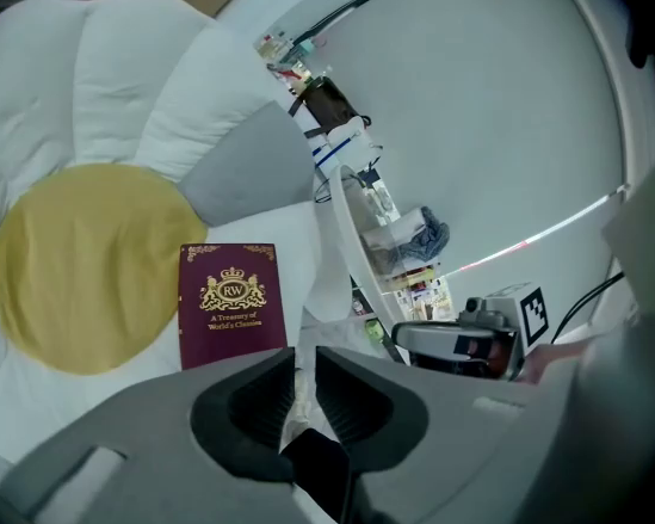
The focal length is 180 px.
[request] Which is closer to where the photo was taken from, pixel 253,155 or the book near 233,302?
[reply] book near 233,302
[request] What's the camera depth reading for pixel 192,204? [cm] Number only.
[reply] 31.8
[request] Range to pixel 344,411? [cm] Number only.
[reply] 7.9
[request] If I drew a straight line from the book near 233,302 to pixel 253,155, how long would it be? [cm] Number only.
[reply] 31.6
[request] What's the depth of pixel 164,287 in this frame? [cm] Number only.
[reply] 21.8
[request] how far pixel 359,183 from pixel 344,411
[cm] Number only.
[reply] 82.3
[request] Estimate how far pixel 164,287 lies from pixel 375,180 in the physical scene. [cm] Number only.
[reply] 112.3
